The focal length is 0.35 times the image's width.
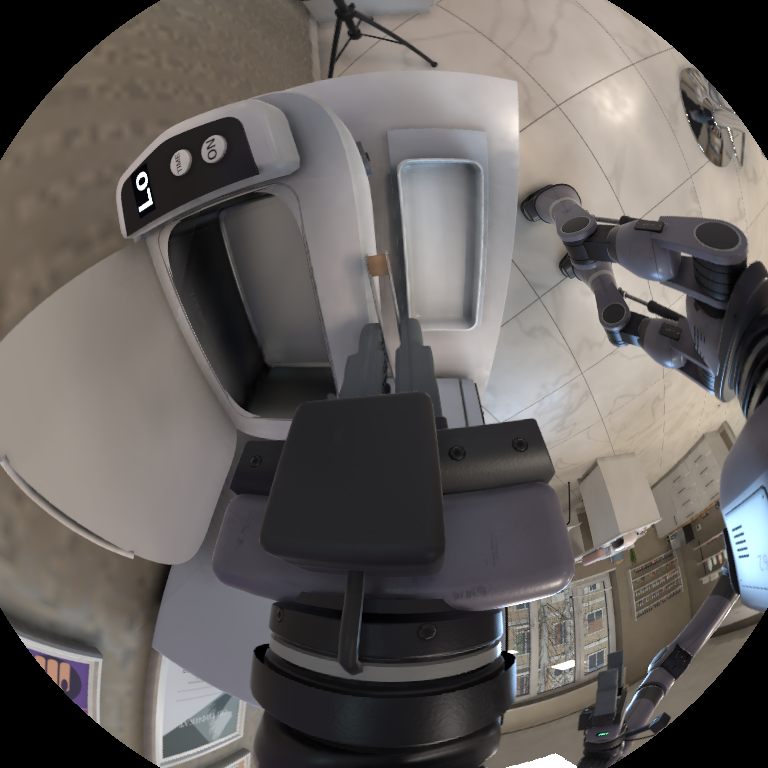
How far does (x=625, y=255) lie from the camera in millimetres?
324

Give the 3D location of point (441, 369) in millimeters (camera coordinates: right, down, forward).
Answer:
(83, -21, 382)

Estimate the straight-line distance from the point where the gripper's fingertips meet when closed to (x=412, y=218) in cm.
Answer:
17.0

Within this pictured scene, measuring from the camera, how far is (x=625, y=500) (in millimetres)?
1457

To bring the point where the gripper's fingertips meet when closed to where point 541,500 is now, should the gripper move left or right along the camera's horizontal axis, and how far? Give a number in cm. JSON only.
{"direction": "right", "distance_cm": 3.1}

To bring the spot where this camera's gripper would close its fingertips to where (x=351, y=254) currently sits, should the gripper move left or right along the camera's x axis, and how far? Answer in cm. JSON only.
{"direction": "left", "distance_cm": 2.4}

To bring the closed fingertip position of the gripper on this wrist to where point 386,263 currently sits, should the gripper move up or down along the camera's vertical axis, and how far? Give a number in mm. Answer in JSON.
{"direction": "up", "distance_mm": 33}

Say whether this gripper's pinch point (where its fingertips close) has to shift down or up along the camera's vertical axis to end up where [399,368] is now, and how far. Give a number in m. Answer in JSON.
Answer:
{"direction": "down", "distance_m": 0.019}

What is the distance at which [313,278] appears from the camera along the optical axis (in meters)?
0.15

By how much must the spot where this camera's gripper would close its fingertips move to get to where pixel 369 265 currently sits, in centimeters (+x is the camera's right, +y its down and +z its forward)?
(-1.3, -3.3, -3.3)

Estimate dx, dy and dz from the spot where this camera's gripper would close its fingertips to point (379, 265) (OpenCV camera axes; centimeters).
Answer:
(-0.8, -3.3, -3.4)

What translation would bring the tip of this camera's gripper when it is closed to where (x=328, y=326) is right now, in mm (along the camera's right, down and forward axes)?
(-43, -14, 21)

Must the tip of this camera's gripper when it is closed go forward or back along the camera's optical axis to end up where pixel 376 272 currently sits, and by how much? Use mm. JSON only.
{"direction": "back", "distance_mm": 31}

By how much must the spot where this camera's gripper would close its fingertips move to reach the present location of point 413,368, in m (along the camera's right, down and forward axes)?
(0.007, 0.019, -0.045)

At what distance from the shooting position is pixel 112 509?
9.9 cm

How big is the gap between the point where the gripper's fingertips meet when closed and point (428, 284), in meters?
0.17

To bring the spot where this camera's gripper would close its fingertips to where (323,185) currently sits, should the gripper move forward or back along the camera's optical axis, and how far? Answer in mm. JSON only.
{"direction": "back", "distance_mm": 42}
